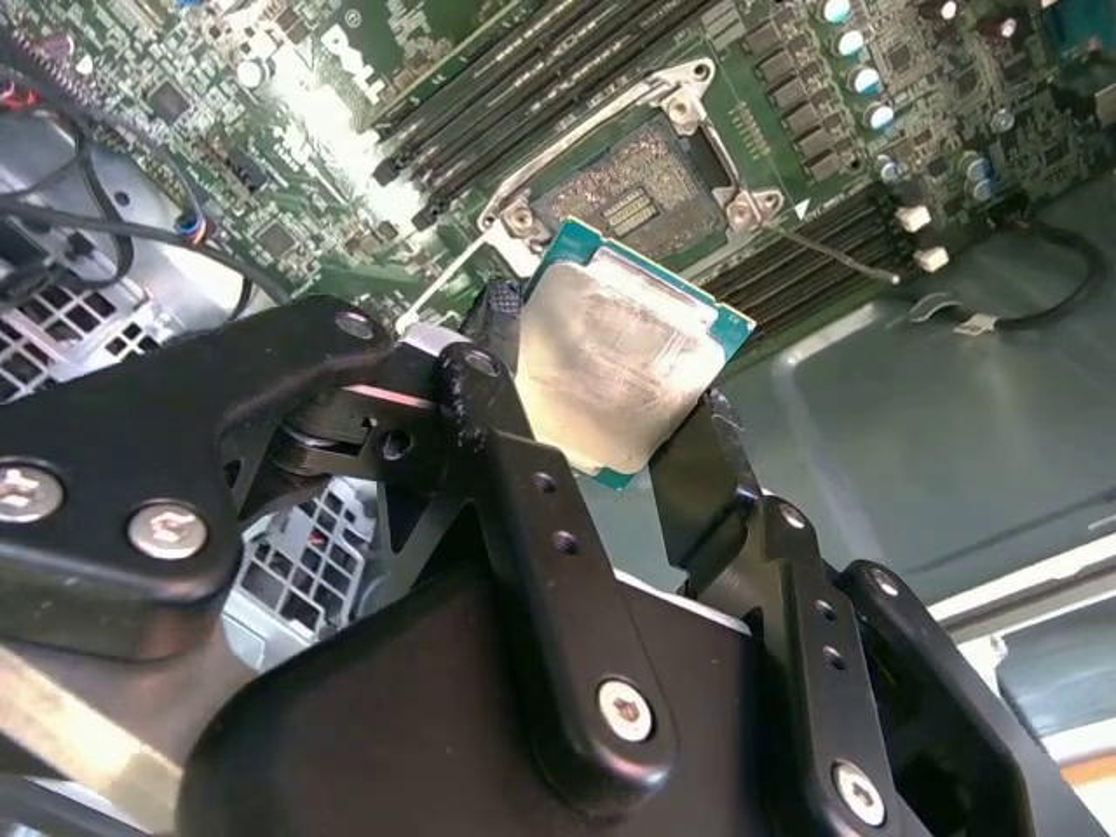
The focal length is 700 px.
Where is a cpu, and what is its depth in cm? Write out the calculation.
Location: (633, 365)
Edge pixels: (522, 308), (689, 409)
Size in the image = √((689 − 522)² + (409 − 308)²) = 195 px
Physical size ≈ 4.2 cm
Distance from the camera = focal length × physical size ÷ size in the image = 700 × 4.2 ÷ 195 = 15.1 cm
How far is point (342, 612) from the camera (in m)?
0.327
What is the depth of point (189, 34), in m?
0.234
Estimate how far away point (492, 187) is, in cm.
26.4
